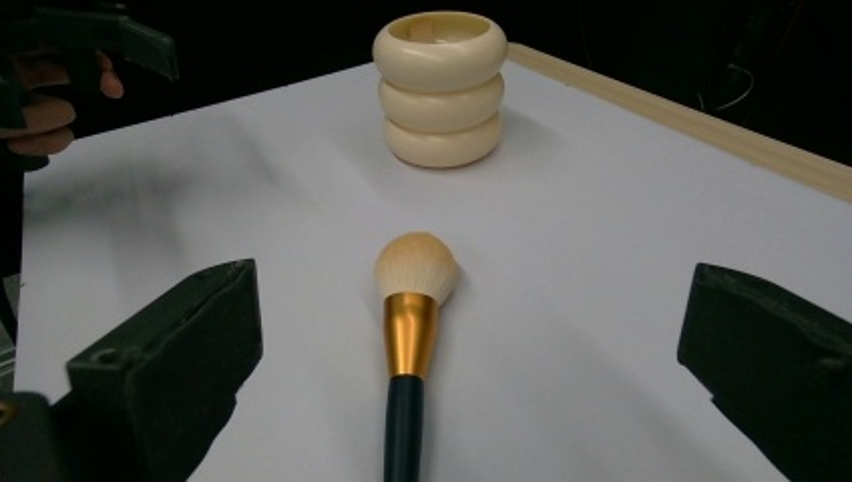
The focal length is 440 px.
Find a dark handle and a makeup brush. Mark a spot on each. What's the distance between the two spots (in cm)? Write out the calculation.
Dark handle: pixel (402, 416), depth ≈ 19.0 cm
Makeup brush: pixel (414, 264), depth ≈ 24.0 cm
Difference in the image plane ≈ 6.4 cm
Depth difference = 24.0 − 19.0 = 5.0 cm
Distance = √(difference in the image plane² + depth difference²) = √(6.4² + 5.0²) = 8.1 cm
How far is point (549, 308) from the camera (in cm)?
25.0
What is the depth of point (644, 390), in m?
0.21
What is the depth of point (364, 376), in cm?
22.4
